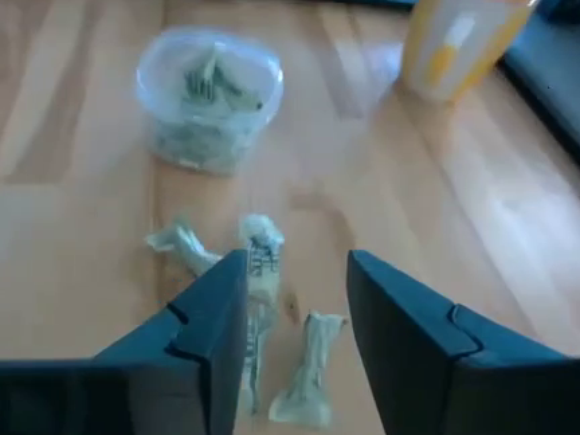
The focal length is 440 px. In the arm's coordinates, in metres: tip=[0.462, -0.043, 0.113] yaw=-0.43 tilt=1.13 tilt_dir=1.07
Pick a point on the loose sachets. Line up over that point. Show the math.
Loose sachets: pixel (258, 275)
Going straight down, the gripper lands at: (250, 421)
Error right in the picture ≈ 0.001 m
Error up in the picture ≈ 0.068 m
Picture right, in the arm's axes = (cos(yaw), sin(yaw)) = (cos(-0.43), sin(-0.43)) = (0.909, -0.417)
Picture up, in the arm's axes = (-sin(yaw), cos(yaw)) = (0.417, 0.909)
Move = error right × picture right + error up × picture up = 0.001 × (0.909, -0.417) + 0.068 × (0.417, 0.909) = (0.029, 0.061) m
New position = tip + move = (0.462, -0.043) + (0.029, 0.061) = (0.491, 0.018) m
Distance to move = √(0.029² + 0.061²) = 0.068 m
Lined up before moving (within 0.02 m)? 0.068 ≥ 0.02, so no
